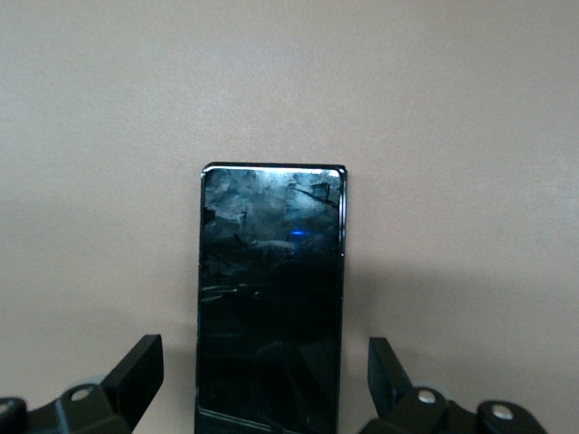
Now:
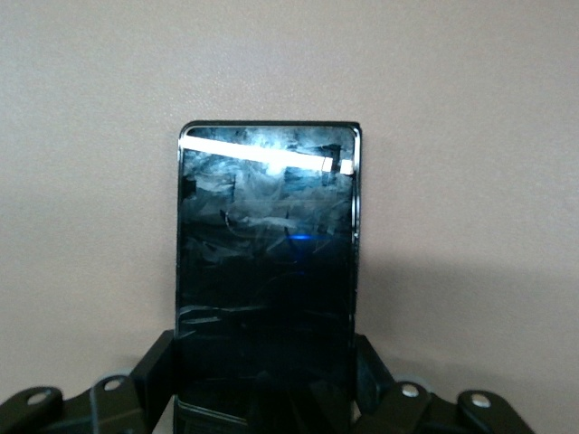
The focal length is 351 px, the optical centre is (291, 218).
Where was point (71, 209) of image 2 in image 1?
[96, 229]
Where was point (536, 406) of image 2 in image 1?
[473, 390]
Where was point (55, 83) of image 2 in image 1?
[84, 127]
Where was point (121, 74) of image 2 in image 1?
[138, 120]
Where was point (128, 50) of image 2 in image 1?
[143, 100]
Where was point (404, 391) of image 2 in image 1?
on the gripper
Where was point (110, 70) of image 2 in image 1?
[129, 116]
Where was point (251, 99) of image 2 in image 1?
[244, 141]
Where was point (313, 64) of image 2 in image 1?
[294, 114]
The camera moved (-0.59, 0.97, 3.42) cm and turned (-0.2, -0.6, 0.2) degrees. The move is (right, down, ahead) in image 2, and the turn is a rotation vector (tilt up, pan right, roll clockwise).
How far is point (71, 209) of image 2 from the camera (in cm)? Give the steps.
Match in image 1: (96, 229)
Lens distortion: small
Corrected for the turn = (96, 229) rotated by (0.2, 0.6, -0.2) degrees = (101, 228)
Shift in x = 101 - 71 = 30 px
Pixels from centre = 101 - 291 = -190 px
Depth = (focal length · move right - pixels from centre · move ahead) / shift = (351 · (-0.59) - (-190) · 3.42) / 30 = (-207.09 - (-649.8)) / 30 = 442.71 / 30 = 14.8 cm
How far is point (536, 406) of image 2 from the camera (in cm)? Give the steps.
Match in image 1: (473, 390)
Lens distortion: small
Corrected for the turn = (473, 390) rotated by (0.2, 0.6, -0.2) degrees = (478, 389)
Shift in x = 478 - 536 = -58 px
Pixels from centre = 478 - 291 = 187 px
Depth = (focal length · move right - pixels from centre · move ahead) / shift = (351 · (-0.59) - 187 · 3.42) / (-58) = (-207.09 - 639.54) / (-58) = -846.63 / (-58) = 14.6 cm
